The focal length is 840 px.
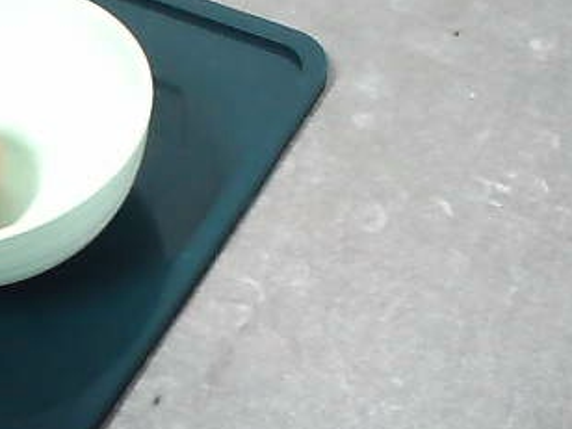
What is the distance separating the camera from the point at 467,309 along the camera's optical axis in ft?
1.056

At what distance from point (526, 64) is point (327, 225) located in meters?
0.141

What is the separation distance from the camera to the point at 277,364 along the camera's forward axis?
302 millimetres

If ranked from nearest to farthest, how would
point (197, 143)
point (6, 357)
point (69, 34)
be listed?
point (6, 357)
point (69, 34)
point (197, 143)

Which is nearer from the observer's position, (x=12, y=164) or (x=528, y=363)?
(x=528, y=363)

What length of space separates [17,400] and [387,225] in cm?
16.0

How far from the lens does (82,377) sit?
290mm

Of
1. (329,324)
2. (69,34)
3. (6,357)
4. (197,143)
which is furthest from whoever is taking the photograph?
(197,143)

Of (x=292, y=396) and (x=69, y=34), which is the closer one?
(x=292, y=396)

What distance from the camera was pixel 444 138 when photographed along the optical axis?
1.246ft

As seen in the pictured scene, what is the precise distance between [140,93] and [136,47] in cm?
2.1

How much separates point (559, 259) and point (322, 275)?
0.095 metres

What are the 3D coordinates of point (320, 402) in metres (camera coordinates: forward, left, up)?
(0.293, -0.012, -0.066)

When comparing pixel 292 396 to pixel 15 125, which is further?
pixel 15 125

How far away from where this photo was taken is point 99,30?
32.8cm

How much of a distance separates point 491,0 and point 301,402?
0.250m

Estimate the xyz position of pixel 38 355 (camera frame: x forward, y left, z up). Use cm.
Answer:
(29.5, 8.9, -5.0)

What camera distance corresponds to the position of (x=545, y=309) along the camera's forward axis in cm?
32.4

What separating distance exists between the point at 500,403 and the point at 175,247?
0.135 metres

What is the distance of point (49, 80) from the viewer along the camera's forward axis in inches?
13.55

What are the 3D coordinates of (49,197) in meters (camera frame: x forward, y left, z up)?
(0.336, 0.095, 0.007)

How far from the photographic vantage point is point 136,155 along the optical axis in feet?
0.958

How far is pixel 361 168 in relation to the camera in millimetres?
366
